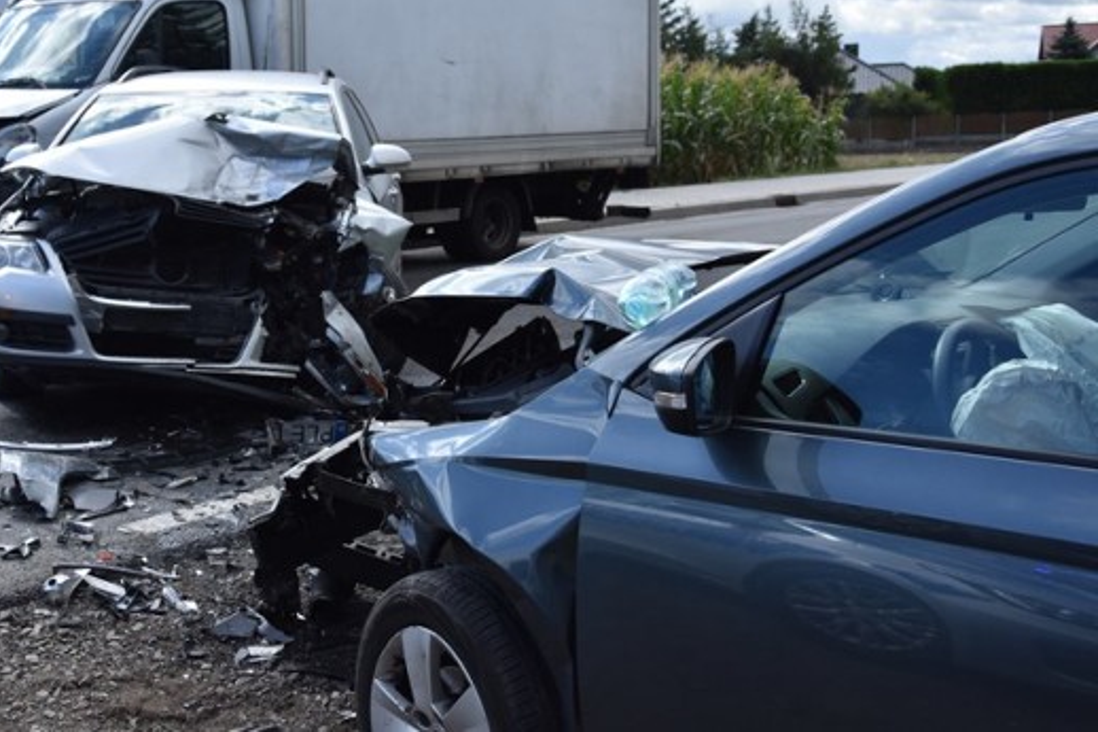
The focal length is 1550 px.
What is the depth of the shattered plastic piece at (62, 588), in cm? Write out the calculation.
Endpoints: (82, 569), (52, 605)
Actual span ≈ 16.7 cm
Span in the image = √((82 - 52)² + (605 - 569)²) = 47 px
Depth = focal length × actual span / span in the image = 1550 × 16.7 / 47 = 550.7 cm
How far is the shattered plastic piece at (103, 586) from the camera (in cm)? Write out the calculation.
Endpoints: (81, 574), (130, 600)
Actual span ≈ 19.9 cm
Span in the image = √((130 - 81)² + (600 - 574)²) = 55 px
Depth = focal length × actual span / span in the image = 1550 × 19.9 / 55 = 560.8 cm
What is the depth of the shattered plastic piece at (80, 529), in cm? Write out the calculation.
Endpoints: (56, 535), (98, 535)
Actual span ≈ 16.9 cm
Span in the image = 98 - 56 = 42 px
Depth = focal length × actual span / span in the image = 1550 × 16.9 / 42 = 623.7 cm
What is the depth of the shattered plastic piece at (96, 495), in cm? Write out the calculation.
Endpoints: (66, 493), (119, 493)
Actual span ≈ 23.1 cm
Span in the image = 119 - 66 = 53 px
Depth = focal length × actual span / span in the image = 1550 × 23.1 / 53 = 675.6 cm
